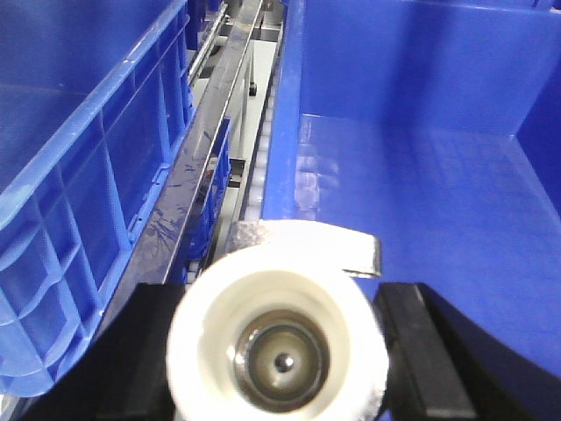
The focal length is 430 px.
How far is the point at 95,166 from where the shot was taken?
0.301 m

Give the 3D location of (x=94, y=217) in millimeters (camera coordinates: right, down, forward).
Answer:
(-133, 16, 313)

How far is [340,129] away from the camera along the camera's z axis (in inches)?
21.86

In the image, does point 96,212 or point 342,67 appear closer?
point 96,212

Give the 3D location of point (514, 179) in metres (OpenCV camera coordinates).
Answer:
(0.274, -0.019, 0.507)

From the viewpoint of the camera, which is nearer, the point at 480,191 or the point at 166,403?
the point at 166,403

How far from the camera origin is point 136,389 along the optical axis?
0.075m

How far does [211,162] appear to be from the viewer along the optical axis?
0.483 meters

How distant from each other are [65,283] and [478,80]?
1.610ft

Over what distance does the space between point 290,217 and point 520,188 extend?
381mm

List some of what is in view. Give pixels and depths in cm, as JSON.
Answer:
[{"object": "metal rail", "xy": [219, 114], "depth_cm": 53.6}, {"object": "valve", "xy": [276, 346], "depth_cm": 9.6}]

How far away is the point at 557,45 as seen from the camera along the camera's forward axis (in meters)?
0.488

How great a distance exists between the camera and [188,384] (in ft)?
0.261

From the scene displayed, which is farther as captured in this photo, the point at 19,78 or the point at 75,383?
the point at 19,78

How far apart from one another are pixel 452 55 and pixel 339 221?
0.810 feet

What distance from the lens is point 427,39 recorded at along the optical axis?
504 millimetres

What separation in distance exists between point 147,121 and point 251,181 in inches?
5.86

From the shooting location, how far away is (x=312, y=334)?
9.5cm
